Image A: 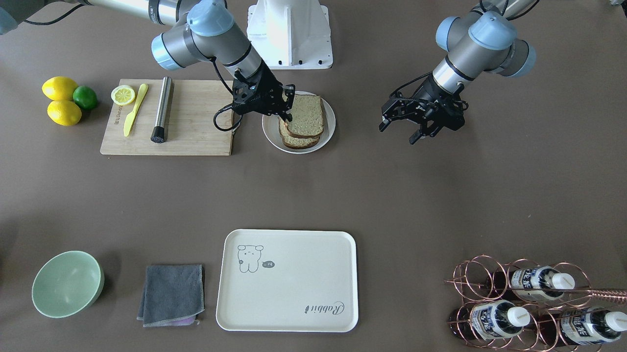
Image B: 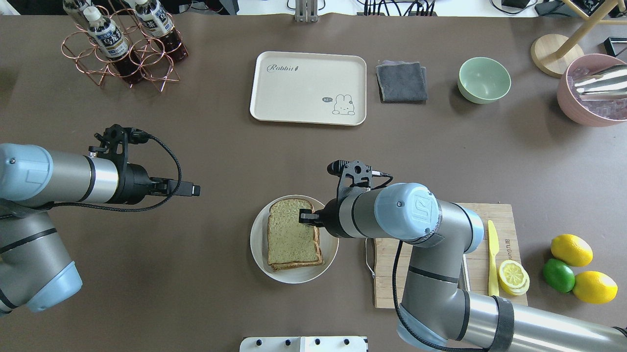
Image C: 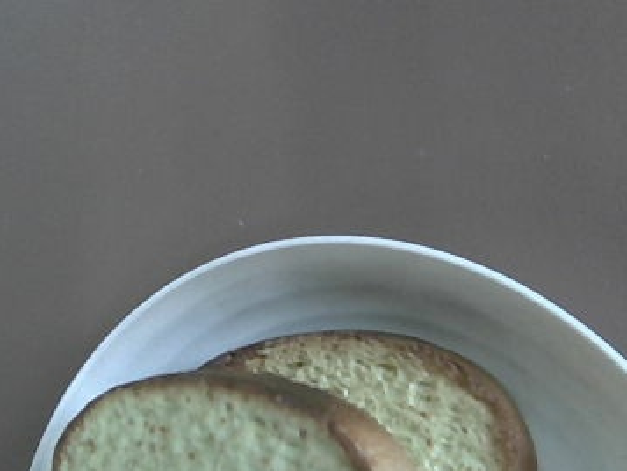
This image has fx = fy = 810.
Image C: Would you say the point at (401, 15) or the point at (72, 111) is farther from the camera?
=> The point at (72, 111)
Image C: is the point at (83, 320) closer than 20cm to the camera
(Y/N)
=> N
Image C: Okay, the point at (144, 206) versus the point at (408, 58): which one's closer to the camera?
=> The point at (408, 58)
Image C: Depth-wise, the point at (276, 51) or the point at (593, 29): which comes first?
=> The point at (593, 29)
